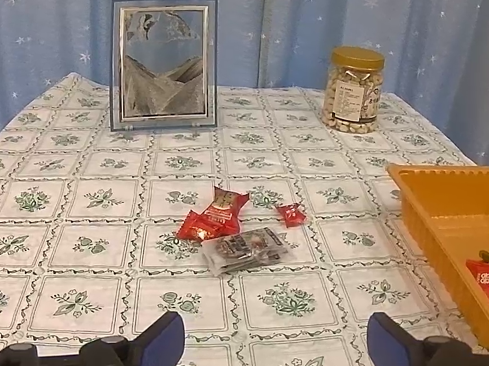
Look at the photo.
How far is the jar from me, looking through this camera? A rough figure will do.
approx. 0.68 metres
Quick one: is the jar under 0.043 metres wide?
no
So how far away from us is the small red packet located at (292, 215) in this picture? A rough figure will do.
approx. 0.49 metres
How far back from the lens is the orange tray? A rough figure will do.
approx. 0.54 metres
